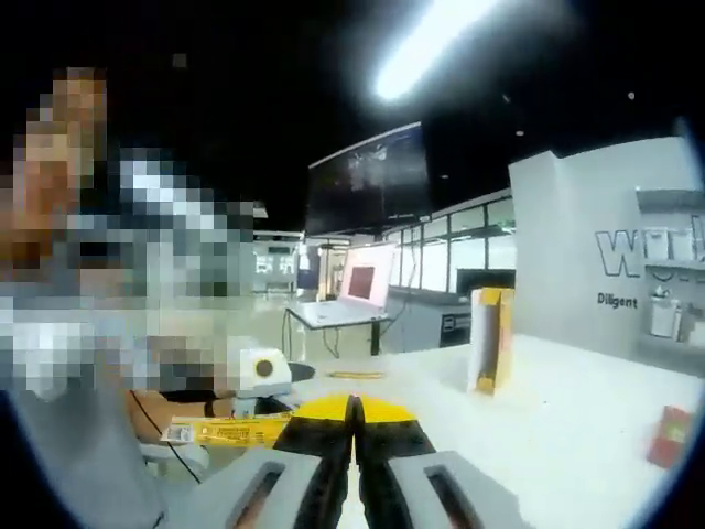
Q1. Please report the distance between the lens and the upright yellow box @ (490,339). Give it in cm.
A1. 45.7

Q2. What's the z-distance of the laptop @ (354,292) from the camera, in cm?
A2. 91.4

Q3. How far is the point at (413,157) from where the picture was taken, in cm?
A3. 63.9

